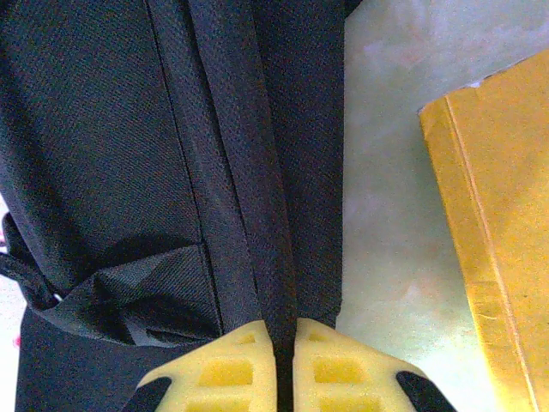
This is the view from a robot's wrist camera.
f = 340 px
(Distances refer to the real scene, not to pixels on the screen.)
> Pixel (509, 112) is how far from pixel (448, 193)? Tell me briefly.
Straight-line distance, pixel (448, 193) to pixel (509, 112): 0.9 inches.
> depth of the yellow book at (497, 223)
Answer in a sentence.
The depth at the yellow book at (497, 223) is 3.2 inches.
> So how far away from us is pixel (258, 160) in this picture? Answer in a sentence.
Seen from the camera, pixel (258, 160) lies at a depth of 3.0 inches.
> From this vantage point, how far off is pixel (95, 105)? Answer in a sentence.
In this image, the depth of pixel (95, 105) is roughly 4.9 inches.
